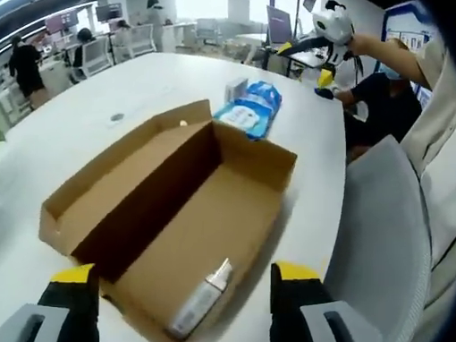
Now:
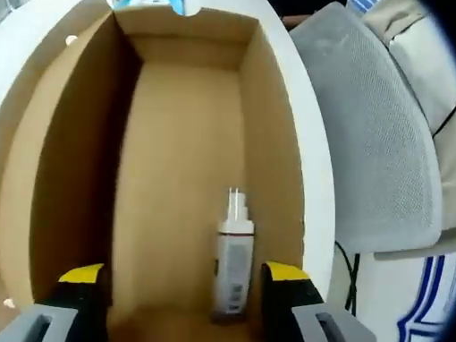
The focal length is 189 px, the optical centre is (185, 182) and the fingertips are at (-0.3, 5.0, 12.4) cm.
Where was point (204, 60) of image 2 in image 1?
[258, 176]
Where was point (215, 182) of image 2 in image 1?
[221, 254]
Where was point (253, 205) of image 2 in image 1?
[233, 275]
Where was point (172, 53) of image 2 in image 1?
[240, 163]
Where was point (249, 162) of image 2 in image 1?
[248, 251]
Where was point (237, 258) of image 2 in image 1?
[204, 299]
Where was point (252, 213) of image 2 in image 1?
[229, 279]
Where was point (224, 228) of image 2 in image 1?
[209, 278]
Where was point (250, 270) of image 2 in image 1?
[207, 312]
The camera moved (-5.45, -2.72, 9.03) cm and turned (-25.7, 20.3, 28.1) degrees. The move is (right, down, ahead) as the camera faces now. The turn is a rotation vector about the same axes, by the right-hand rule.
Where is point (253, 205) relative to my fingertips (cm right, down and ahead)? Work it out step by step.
Same point in image 1: (233, 275)
Lens distortion: too large to triangulate
Estimated depth: about 15.5 cm
Right of the camera: about 5.9 cm
Down from the camera: about 2.0 cm
Offset = (right, down, depth) - fingertips = (5.9, 2.0, 15.5) - (-0.3, 5.0, 12.4) = (6.2, -3.0, 3.1) cm
Is that point where the fingertips would close? no
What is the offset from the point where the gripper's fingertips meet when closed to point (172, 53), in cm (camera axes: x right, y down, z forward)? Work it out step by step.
Same point in image 1: (240, 163)
Lens distortion: too large to triangulate
Estimated depth: about 19.1 cm
Right of the camera: about -1.6 cm
Down from the camera: about -15.7 cm
Offset = (right, down, depth) - fingertips = (-1.6, -15.7, 19.1) - (-0.3, 5.0, 12.4) = (-1.3, -20.7, 6.7) cm
Is that point where the fingertips would close? no
